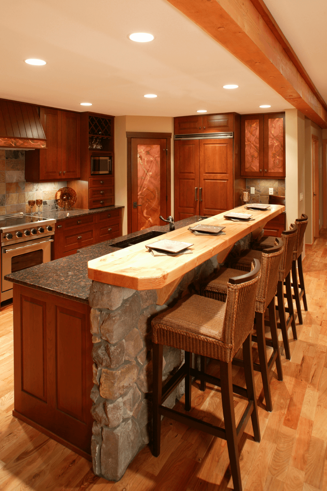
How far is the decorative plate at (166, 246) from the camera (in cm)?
197.0
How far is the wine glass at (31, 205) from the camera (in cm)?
505.9
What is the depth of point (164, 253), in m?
1.89
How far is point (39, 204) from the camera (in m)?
5.19
